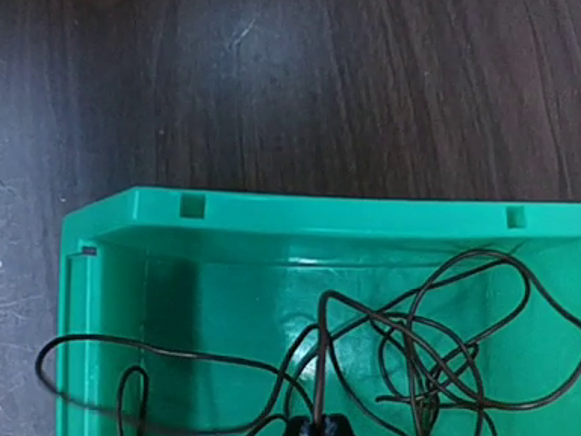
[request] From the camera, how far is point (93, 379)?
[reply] 154 millimetres.
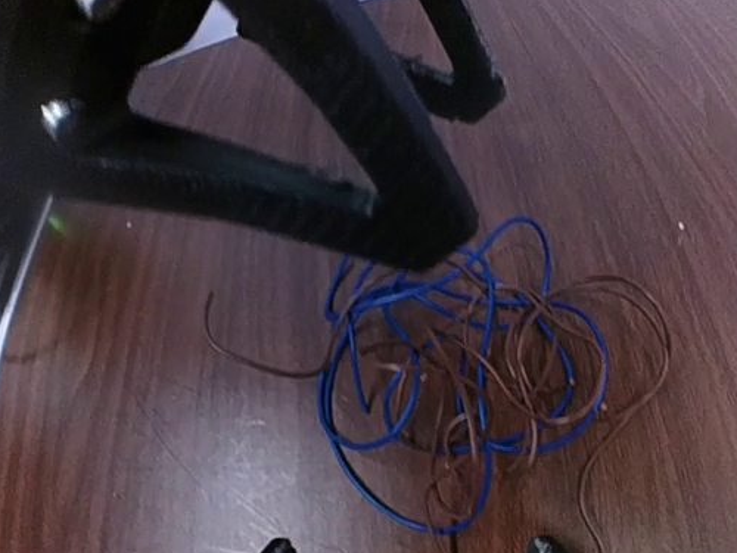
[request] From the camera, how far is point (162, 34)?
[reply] 100 millimetres.
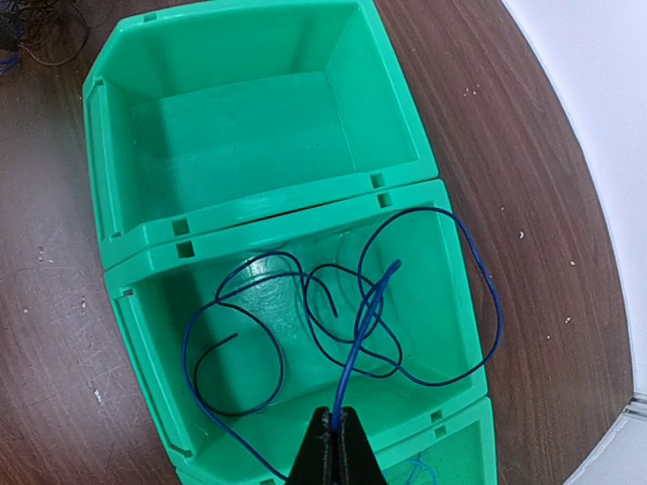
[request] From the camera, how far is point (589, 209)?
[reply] 313 millimetres.
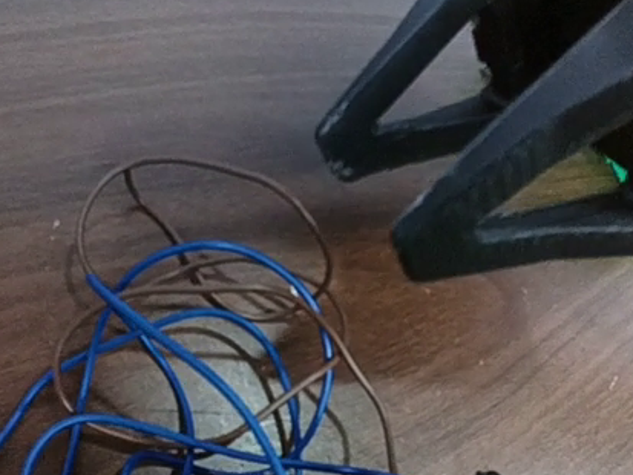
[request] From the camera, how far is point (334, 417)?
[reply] 134 millimetres.
